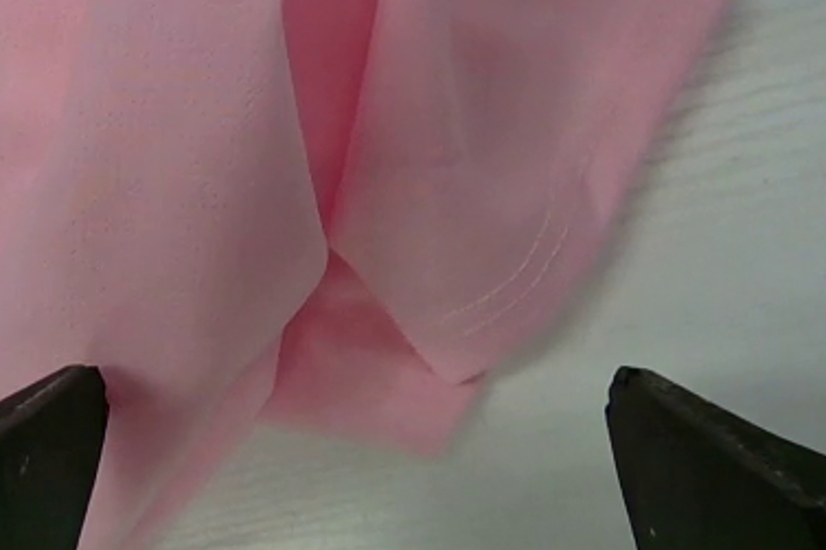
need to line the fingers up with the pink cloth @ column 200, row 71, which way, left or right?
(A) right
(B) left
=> B
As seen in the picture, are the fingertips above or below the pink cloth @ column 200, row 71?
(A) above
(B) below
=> B
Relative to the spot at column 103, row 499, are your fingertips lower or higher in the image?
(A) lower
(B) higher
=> B
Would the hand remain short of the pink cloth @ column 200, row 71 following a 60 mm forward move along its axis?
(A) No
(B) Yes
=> A
